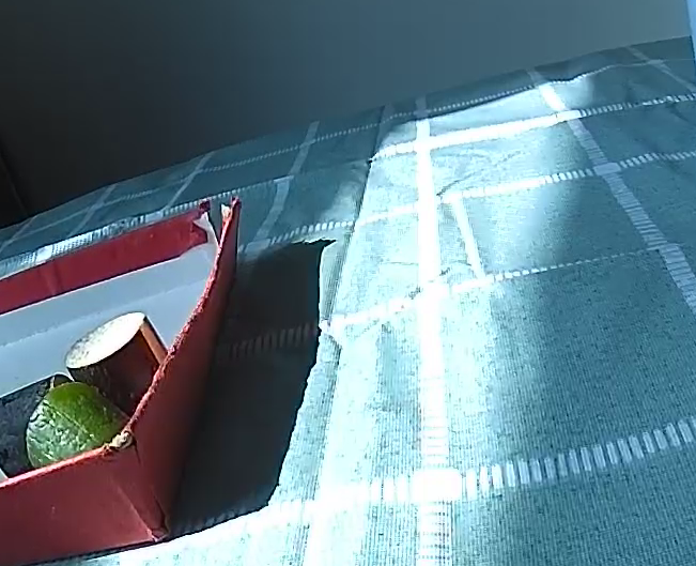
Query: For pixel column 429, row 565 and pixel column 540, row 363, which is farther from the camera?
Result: pixel column 540, row 363
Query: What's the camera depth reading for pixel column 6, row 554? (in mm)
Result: 220 mm
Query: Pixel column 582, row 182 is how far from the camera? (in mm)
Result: 371 mm
